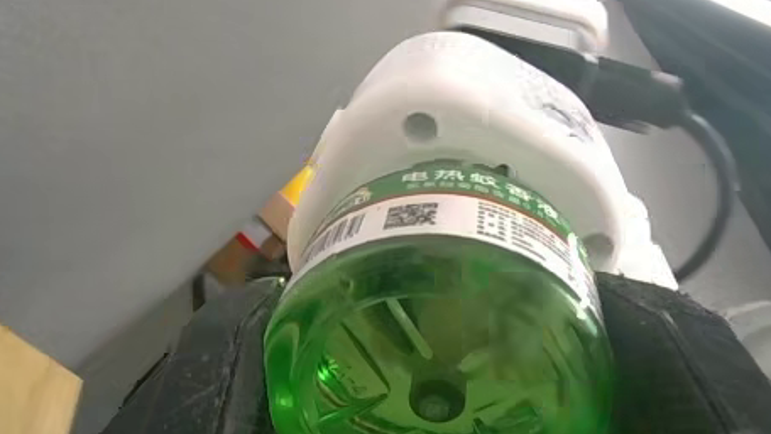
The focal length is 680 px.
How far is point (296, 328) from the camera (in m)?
0.080
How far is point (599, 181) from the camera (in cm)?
10.9
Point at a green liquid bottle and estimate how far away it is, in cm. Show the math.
Pixel: (438, 367)
Opposite edges: (266, 343), (607, 343)
Size in pixels = 607 - 266 = 341 px
Physical size ~ 4.1 cm
Distance from the camera = focal length * physical size / size in pixels = 680 * 4.1 / 341 = 8.2 cm
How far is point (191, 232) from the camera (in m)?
0.810
